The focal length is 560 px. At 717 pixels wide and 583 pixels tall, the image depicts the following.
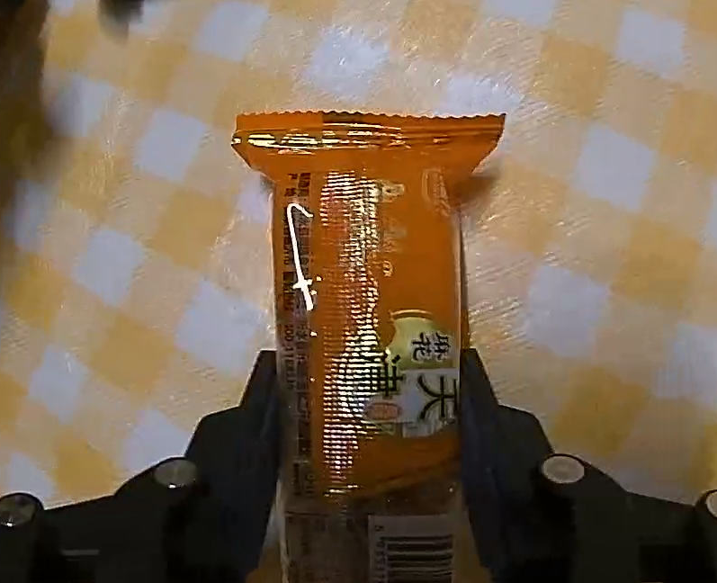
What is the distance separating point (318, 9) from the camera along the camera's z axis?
14.4 cm

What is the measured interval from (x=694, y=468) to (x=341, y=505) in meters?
0.089

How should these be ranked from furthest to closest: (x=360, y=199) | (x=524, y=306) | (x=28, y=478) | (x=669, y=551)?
1. (x=28, y=478)
2. (x=524, y=306)
3. (x=360, y=199)
4. (x=669, y=551)

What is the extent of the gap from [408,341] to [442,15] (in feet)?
0.295

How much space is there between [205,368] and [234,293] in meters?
0.022

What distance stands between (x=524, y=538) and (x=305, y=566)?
0.171 ft

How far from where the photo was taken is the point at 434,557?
0.337 feet

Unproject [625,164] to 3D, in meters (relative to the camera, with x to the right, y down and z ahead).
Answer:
(0.067, -0.030, 0.125)

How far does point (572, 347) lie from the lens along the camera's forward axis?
127 mm

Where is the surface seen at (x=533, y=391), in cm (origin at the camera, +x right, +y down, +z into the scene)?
(4.2, 2.5, 12.9)

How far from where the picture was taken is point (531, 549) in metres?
0.069

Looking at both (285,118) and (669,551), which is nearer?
(669,551)

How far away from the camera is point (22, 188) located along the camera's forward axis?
0.525 feet

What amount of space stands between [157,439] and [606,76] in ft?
0.517

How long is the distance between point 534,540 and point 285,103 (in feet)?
0.400

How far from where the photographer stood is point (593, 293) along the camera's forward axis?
12.6 centimetres

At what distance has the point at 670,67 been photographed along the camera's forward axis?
122 millimetres

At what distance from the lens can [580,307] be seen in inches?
4.99

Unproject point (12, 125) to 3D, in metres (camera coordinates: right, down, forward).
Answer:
(-0.122, -0.055, 0.161)

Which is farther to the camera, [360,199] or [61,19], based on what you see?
[61,19]

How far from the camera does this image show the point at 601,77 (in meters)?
0.127

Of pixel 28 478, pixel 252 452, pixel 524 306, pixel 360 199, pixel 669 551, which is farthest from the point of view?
pixel 28 478
